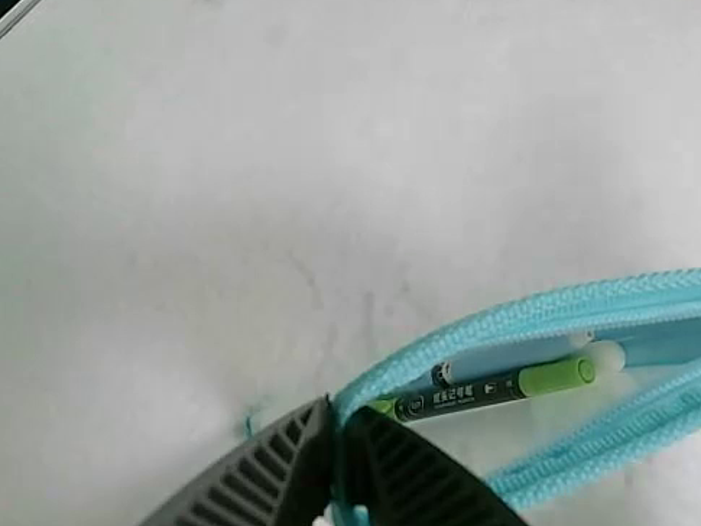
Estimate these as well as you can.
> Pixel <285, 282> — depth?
0.362m
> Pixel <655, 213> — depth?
0.370m
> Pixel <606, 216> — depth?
0.371m
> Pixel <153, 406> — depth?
0.338m
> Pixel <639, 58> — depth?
0.413m
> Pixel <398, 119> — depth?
0.401m
